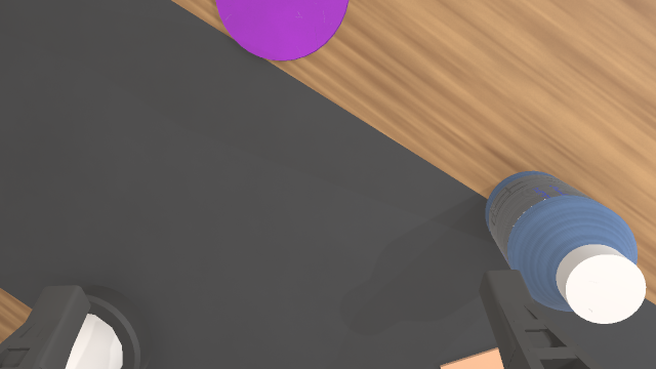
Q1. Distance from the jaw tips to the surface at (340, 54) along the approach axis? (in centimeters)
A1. I'd say 22.7 cm.

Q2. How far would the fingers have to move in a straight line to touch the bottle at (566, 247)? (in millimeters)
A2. I'd put it at 151 mm.

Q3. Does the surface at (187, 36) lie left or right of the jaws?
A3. Left!

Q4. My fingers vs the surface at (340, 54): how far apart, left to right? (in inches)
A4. Looks like 1.0 in right.

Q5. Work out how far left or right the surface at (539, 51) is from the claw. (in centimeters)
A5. It's 14.7 cm right.

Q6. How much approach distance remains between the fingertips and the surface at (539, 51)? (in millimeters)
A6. About 205 mm.

